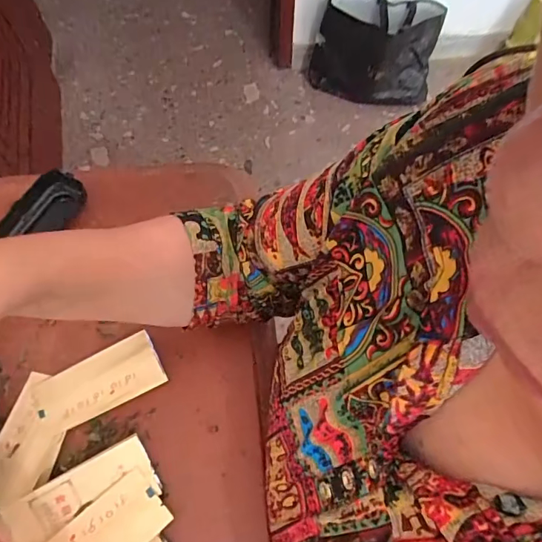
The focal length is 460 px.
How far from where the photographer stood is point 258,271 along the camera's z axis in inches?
14.30

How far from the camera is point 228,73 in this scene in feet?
5.26

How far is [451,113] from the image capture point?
0.23 metres

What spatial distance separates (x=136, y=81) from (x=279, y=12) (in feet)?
1.68

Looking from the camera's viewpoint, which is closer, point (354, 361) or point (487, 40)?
point (354, 361)

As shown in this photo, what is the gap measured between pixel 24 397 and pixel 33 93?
1.29 m

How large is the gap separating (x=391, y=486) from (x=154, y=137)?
4.593 ft

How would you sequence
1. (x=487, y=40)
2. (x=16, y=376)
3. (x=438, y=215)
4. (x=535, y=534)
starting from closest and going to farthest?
1. (x=535, y=534)
2. (x=438, y=215)
3. (x=16, y=376)
4. (x=487, y=40)

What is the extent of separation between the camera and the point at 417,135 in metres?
0.24

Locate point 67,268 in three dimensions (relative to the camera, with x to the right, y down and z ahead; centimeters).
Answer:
(-11.9, -0.2, 27.3)

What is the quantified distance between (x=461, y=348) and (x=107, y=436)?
1.059 feet

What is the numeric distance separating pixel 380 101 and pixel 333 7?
315 mm

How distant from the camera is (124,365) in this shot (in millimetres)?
413

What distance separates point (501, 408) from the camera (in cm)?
18.8

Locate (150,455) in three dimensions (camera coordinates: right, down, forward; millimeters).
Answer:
(-104, 160, 397)

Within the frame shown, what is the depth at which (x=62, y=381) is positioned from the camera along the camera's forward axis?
16.34 inches

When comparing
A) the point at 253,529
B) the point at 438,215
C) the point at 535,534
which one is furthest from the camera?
the point at 253,529

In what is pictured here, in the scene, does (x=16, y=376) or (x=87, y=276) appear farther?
(x=16, y=376)

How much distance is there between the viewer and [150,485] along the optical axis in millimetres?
372

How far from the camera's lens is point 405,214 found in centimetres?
24.7

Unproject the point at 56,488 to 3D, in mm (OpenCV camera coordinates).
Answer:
(-169, 171, 363)

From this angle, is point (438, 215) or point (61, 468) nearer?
point (438, 215)

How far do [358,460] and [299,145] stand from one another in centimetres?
129.0
